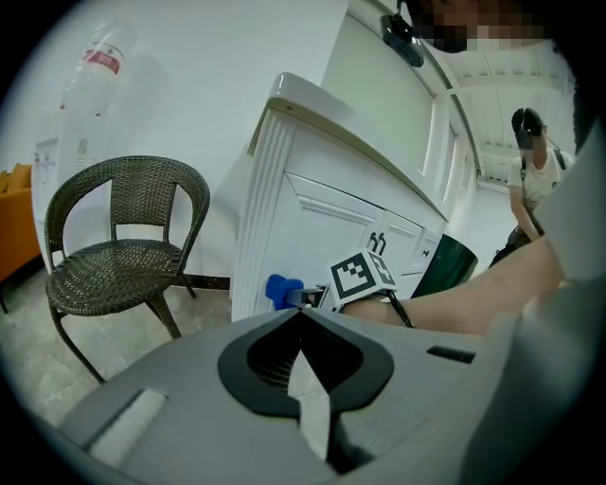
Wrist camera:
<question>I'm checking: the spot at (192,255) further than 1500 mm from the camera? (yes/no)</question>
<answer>No</answer>
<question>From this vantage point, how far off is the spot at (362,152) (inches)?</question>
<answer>Estimated at 10.1 in.</answer>
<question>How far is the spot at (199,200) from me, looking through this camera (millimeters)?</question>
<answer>Estimated at 372 mm.</answer>
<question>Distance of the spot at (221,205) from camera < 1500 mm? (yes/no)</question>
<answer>Yes</answer>
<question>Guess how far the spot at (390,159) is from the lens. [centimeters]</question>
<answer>I'd estimate 25.8 cm.</answer>
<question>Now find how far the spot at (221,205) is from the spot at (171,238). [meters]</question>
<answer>About 0.314 m, straight-line.</answer>
